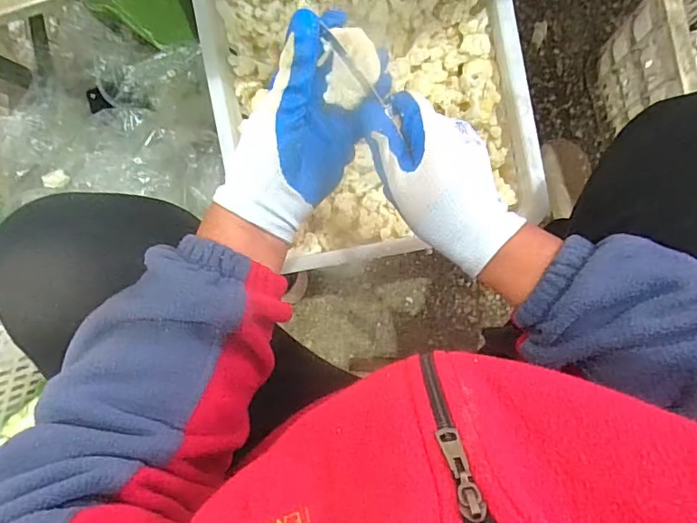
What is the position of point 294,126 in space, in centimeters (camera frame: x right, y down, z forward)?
(-3.8, -9.5, 35.4)

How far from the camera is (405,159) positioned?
14.37 inches

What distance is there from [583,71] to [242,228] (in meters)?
0.707

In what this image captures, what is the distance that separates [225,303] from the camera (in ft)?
1.101

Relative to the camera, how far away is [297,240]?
0.652m

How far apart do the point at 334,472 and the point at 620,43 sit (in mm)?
741

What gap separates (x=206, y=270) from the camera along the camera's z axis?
337 millimetres

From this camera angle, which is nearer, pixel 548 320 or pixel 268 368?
pixel 548 320

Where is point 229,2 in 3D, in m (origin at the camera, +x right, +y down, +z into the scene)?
(-0.156, -0.338, 0.658)

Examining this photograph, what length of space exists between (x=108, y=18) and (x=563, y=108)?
2.677ft

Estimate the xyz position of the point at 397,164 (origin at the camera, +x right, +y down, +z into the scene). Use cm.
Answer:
(3.5, -6.9, 36.1)

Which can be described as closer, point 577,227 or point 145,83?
point 577,227

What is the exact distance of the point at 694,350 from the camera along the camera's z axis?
0.285 meters

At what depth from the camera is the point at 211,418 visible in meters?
0.331

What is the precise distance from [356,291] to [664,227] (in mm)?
530

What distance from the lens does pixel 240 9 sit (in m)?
0.654

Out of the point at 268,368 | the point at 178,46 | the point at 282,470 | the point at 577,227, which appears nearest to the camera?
the point at 282,470

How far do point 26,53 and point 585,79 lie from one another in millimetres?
928

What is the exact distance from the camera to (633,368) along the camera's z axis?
0.296m

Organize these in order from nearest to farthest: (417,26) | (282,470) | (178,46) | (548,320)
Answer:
(282,470)
(548,320)
(417,26)
(178,46)

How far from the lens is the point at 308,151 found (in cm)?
38.6

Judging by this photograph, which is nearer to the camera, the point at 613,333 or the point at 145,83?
the point at 613,333

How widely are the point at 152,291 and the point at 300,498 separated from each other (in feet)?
0.613
